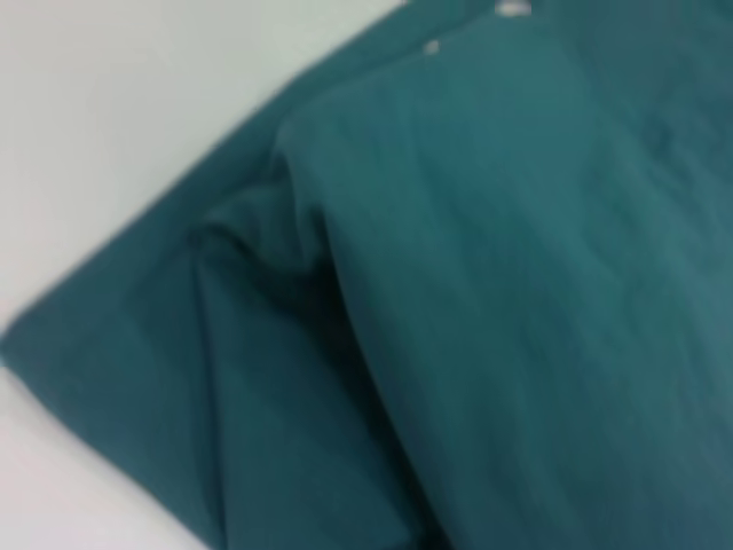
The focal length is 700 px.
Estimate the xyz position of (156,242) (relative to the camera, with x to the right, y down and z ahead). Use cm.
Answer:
(-7.5, -1.4, 26.1)

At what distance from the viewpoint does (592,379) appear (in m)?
0.251

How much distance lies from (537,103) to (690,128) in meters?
0.084

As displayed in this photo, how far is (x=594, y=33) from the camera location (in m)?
0.364

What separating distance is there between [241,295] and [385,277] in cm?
5.3

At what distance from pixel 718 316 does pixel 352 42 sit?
0.206 m

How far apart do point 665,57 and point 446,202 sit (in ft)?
0.594

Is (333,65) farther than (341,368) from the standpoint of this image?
Yes

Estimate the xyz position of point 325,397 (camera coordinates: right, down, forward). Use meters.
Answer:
(-0.011, 0.040, 0.236)

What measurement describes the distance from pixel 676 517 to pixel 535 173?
0.140 metres

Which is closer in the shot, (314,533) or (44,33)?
(314,533)

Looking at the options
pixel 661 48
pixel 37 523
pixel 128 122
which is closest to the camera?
pixel 37 523

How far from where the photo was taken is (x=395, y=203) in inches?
10.05

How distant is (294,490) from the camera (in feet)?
0.717

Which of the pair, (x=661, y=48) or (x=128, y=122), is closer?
(x=128, y=122)

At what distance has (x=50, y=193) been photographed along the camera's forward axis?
26.3 cm

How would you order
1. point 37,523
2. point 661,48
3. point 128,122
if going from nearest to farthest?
point 37,523
point 128,122
point 661,48

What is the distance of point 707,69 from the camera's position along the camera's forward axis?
371mm

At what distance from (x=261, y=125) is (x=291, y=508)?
163 mm

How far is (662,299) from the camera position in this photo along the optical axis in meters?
0.279

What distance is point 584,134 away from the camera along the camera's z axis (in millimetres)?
317

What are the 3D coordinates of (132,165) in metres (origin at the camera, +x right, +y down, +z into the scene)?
(-0.089, -0.045, 0.277)

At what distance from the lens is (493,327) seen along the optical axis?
0.251 metres
